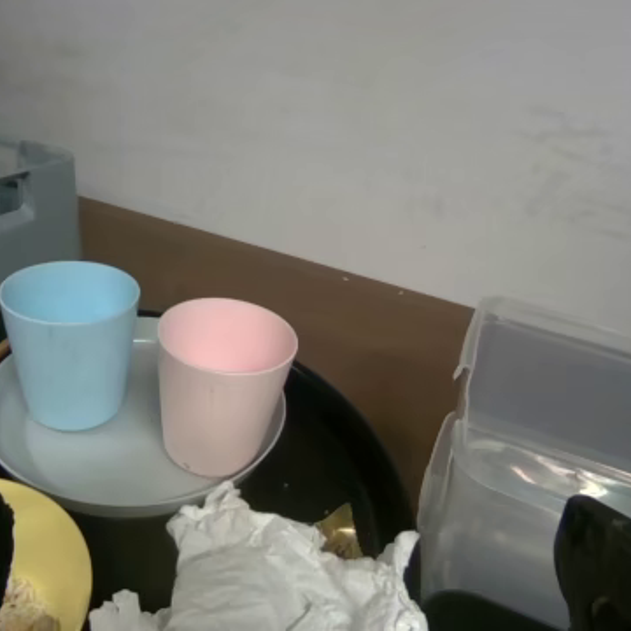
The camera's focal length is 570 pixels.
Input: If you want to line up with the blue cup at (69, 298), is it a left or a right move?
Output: left
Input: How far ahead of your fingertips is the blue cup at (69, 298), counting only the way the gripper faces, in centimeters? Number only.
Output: 25.3
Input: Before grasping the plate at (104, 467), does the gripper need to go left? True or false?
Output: true
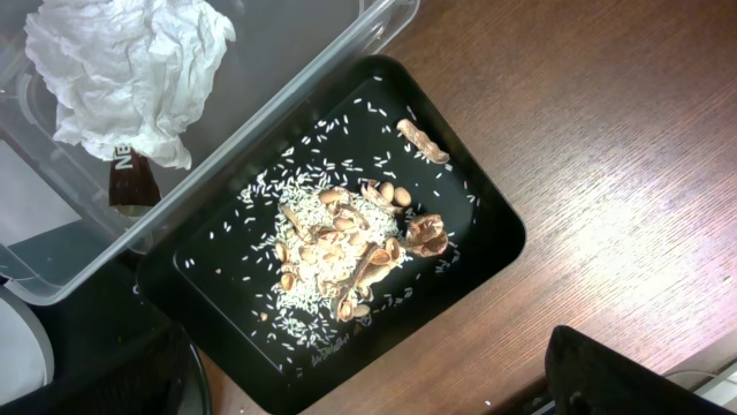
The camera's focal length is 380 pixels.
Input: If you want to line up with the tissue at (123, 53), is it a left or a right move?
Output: left
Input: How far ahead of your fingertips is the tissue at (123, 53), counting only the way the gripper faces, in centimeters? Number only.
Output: 18.6
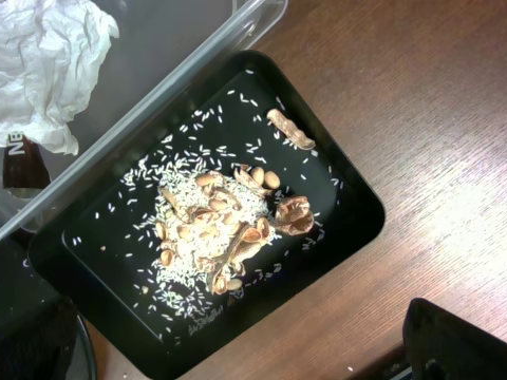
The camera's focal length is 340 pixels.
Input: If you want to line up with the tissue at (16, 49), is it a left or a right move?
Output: left
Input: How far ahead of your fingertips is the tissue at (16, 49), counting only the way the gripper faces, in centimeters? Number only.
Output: 18.6
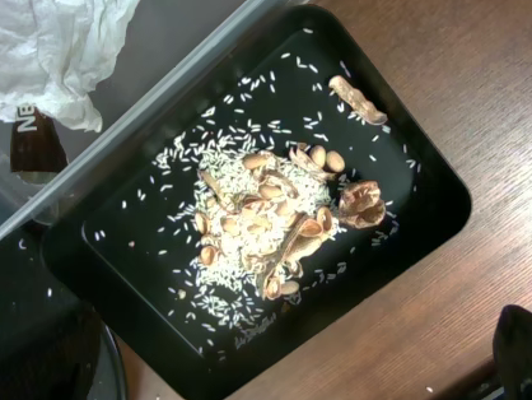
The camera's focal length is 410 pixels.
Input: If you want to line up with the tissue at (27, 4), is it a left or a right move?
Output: left
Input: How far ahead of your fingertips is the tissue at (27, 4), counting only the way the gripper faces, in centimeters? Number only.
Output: 18.5
